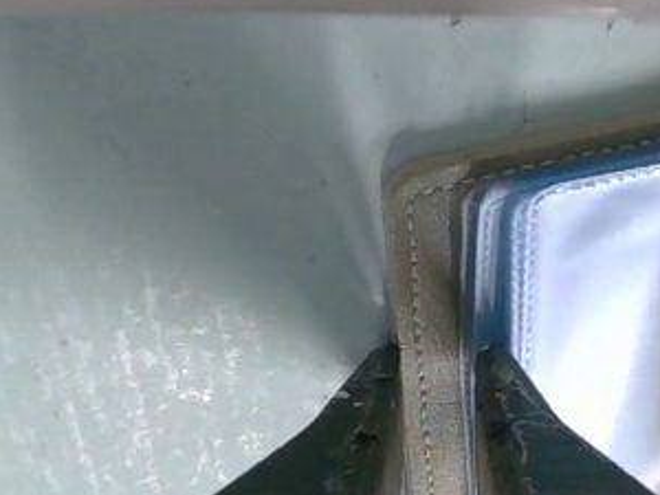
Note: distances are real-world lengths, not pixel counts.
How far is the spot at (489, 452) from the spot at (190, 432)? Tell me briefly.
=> Looks like 0.05 m.
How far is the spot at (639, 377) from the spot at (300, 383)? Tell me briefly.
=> Looks like 0.06 m.
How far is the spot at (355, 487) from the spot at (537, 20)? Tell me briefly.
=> Looks like 0.06 m.
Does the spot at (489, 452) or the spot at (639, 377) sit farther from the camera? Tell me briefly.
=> I think the spot at (639, 377).
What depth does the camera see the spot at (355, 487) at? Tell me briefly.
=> It's about 0.09 m away.
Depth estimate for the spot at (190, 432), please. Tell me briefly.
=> The depth is 0.15 m.
